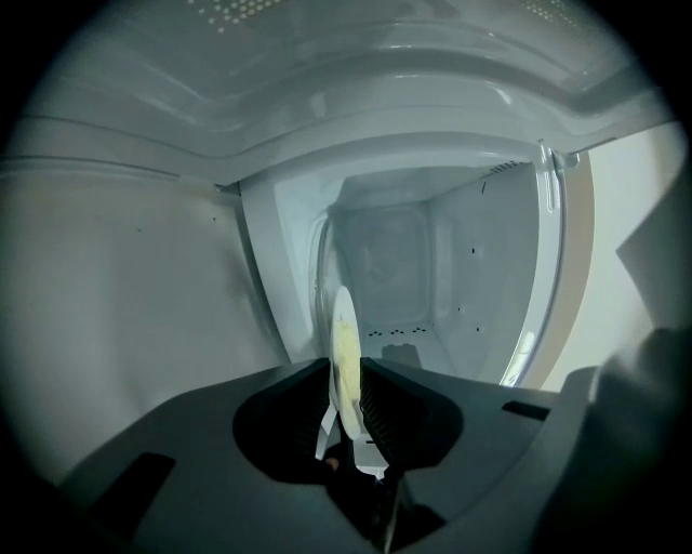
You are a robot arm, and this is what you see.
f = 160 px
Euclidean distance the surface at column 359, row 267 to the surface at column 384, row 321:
5.6 inches
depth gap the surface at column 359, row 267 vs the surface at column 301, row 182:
9.7 inches
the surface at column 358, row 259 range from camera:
13.4 inches
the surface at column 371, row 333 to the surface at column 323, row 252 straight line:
10.3 inches
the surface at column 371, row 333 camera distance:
14.2 inches
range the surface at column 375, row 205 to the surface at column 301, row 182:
8.8 inches
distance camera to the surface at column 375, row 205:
11.3 inches
